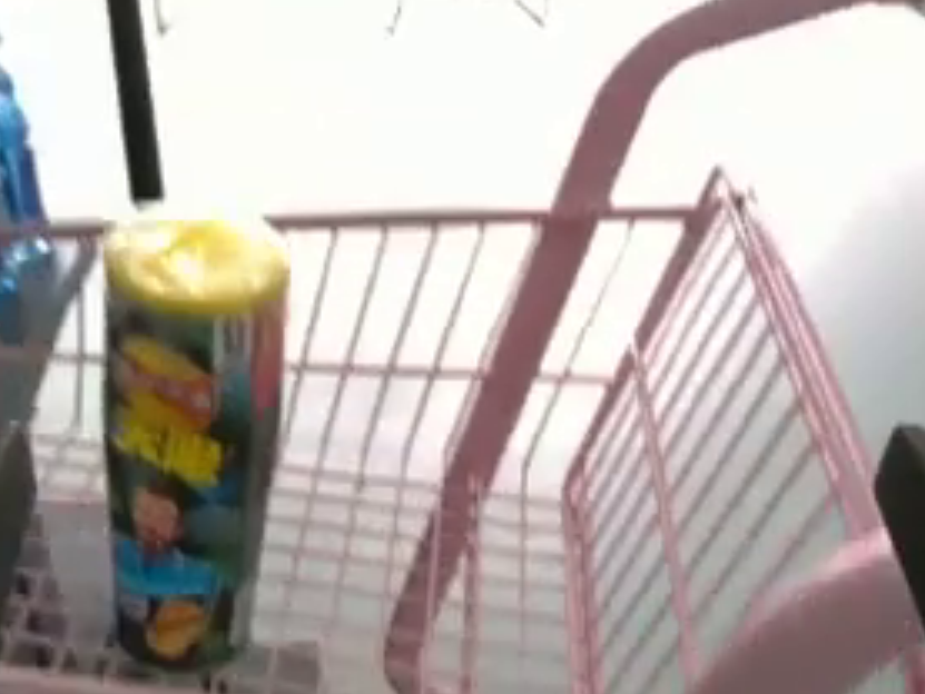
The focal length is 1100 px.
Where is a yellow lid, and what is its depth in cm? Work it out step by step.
Pixel: (188, 265)
Edges: (104, 262), (284, 269)
Apparent size = sqrt((284 - 104)**2 + (269 - 262)**2) = 180 px
Physical size ~ 6.4 cm
Depth = focal length * physical size / apparent size = 1100 * 6.4 / 180 = 39.1 cm
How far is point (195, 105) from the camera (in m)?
2.818
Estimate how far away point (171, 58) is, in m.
3.015
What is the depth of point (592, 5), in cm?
340.0
